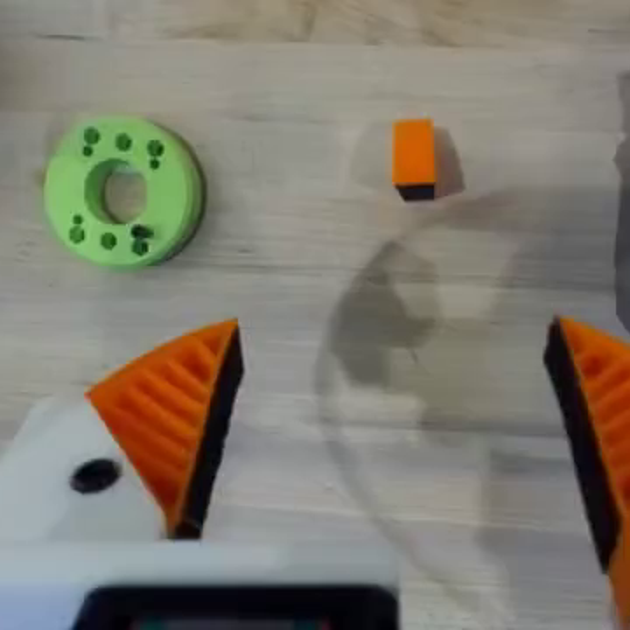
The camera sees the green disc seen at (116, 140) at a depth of 36.8 centimetres.
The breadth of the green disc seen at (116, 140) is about 9.2 centimetres.
